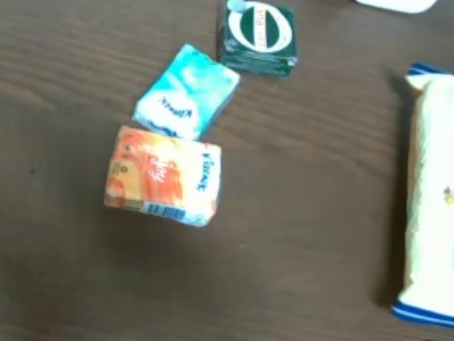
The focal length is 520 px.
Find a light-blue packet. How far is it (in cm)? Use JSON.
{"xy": [188, 95], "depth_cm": 37.8}
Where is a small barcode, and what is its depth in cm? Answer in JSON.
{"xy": [173, 213], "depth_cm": 34.7}
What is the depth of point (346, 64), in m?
0.467
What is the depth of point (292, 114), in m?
0.427
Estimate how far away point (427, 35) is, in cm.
50.7
